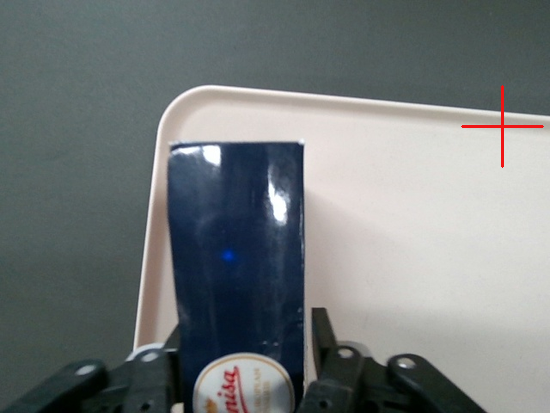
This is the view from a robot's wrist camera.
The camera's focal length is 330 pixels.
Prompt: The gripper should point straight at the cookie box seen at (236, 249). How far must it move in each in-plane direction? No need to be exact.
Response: 1 millimeter to the left, then 49 millimeters up

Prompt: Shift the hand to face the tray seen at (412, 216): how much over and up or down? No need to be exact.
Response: 97 millimeters to the right, then 41 millimeters up

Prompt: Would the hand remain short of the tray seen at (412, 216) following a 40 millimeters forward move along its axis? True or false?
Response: True

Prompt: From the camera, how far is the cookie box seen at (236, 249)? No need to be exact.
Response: Around 105 millimeters

